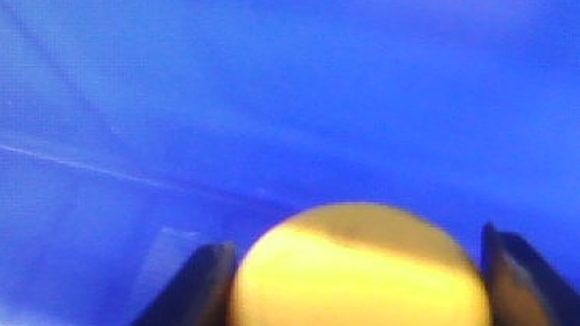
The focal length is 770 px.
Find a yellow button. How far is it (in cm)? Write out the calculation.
Location: (361, 325)
Edge pixels: (229, 321), (489, 321)
Span in the image = 489 − 229 = 260 px
Physical span ≈ 3.5 cm
Distance from the camera = focal length × physical span / span in the image = 770 × 3.5 / 260 = 10.4 cm
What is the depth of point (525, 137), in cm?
12.6
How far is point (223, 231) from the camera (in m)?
0.186
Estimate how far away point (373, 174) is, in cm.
16.1
